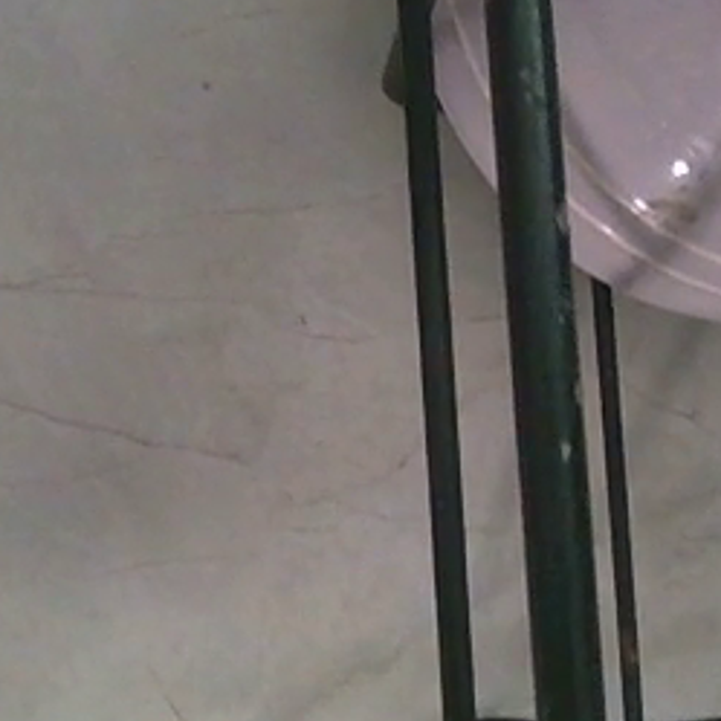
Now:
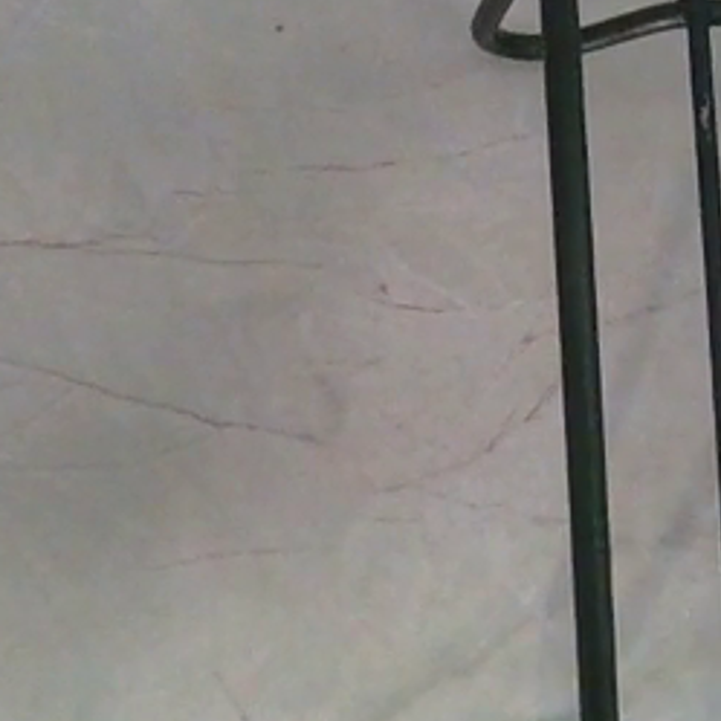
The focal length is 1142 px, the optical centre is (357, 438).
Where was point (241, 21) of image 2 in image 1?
[171, 81]
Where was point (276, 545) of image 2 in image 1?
[204, 554]
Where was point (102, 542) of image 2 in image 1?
[45, 552]
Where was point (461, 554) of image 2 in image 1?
[375, 561]
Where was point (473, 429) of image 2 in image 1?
[386, 448]
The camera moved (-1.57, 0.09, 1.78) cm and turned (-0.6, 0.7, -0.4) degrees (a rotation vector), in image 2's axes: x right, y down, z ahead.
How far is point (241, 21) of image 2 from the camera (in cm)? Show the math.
In image 1: (171, 81)
Lens distortion: small
Corrected for the turn = (171, 81) rotated by (0.6, -0.7, 0.4) degrees = (159, 66)
Disparity in x = 159 - 241 = -82 px
Pixels from centre = 159 - 357 = -198 px
Depth = (focal length * move right - pixels from centre * move ahead) / disparity = (1142 * (-1.57) - (-198) * 1.78) / (-82) = (-1792.94 - (-352.44)) / (-82) = -1440.5 / (-82) = 17.6 cm
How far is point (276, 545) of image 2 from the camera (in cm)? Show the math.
In image 1: (204, 554)
Lens distortion: small
Corrected for the turn = (204, 554) rotated by (0.6, -0.7, 0.4) degrees = (189, 541)
Disparity in x = 189 - 276 = -87 px
Pixels from centre = 189 - 357 = -168 px
Depth = (focal length * move right - pixels from centre * move ahead) / disparity = (1142 * (-1.57) - (-168) * 1.78) / (-87) = (-1792.94 - (-299.04)) / (-87) = -1493.9 / (-87) = 17.2 cm
